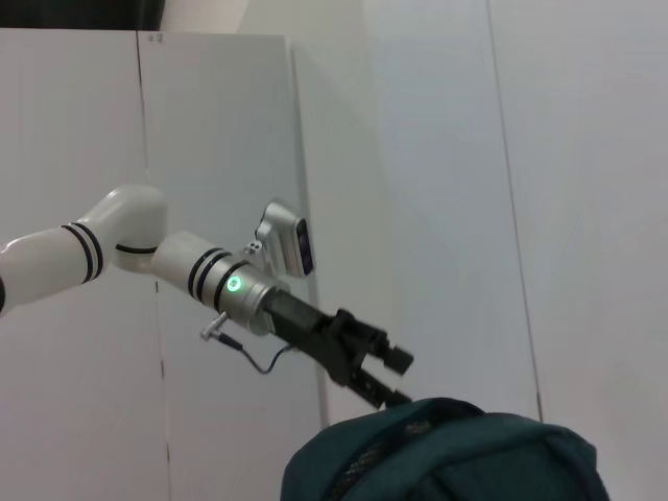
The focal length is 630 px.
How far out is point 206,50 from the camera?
1.584 metres

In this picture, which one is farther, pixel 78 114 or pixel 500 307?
pixel 78 114

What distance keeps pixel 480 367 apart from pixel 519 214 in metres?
0.234

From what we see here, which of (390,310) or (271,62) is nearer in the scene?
(390,310)

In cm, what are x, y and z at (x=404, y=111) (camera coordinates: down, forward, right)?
(-23.3, 104.1, 10.4)

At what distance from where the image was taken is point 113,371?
1470mm

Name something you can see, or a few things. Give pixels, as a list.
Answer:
- bag (449,454)

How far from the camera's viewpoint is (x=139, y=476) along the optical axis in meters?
1.456

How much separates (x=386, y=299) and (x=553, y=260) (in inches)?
17.47

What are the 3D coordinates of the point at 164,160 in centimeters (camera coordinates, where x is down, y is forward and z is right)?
(-22.4, 154.2, -42.9)

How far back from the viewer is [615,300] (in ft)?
2.191

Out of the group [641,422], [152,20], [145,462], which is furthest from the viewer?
[152,20]

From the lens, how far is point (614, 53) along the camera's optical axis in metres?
0.646

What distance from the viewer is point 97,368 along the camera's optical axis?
1465 mm

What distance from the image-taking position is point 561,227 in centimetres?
73.1

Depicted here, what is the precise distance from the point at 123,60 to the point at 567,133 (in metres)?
1.199

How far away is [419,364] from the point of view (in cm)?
105.5

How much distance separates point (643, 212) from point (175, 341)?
1138 mm
